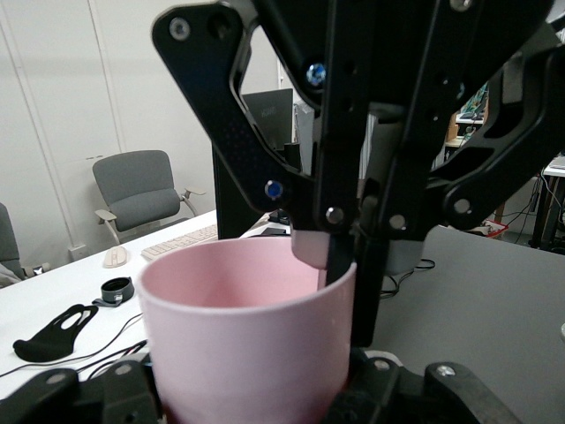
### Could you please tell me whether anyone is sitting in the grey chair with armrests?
No, it's empty

### Which is at less depth: the surface at (x=279, y=292) or the surface at (x=150, y=75)? Use a full sentence.
Between the surface at (x=279, y=292) and the surface at (x=150, y=75), the lens is nearest to the surface at (x=279, y=292).

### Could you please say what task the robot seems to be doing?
Gripping a pink cup

### need distance the cup at pixel (x=247, y=354) to the surface at (x=340, y=243)
Give it in cm. Round it. Use a full sentence.
The vector from the cup at pixel (x=247, y=354) to the surface at (x=340, y=243) has a length of 4 centimeters.

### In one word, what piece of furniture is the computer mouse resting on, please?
Desk

### Tell me if the cup at pixel (x=247, y=354) is nearer to the camera than 20 centimeters.
Yes

